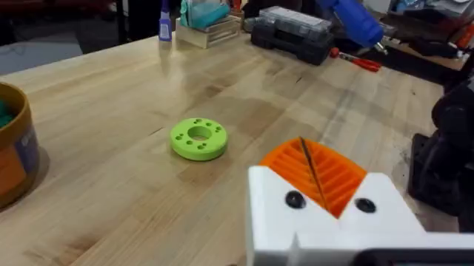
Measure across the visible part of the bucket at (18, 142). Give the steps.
Real span ≈ 12.1 cm
Opposite edges: (19, 89), (19, 196)
Span in pixels = 196 − 89 = 107 px
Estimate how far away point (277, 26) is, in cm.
80.8
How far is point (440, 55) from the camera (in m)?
1.107
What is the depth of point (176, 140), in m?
0.400
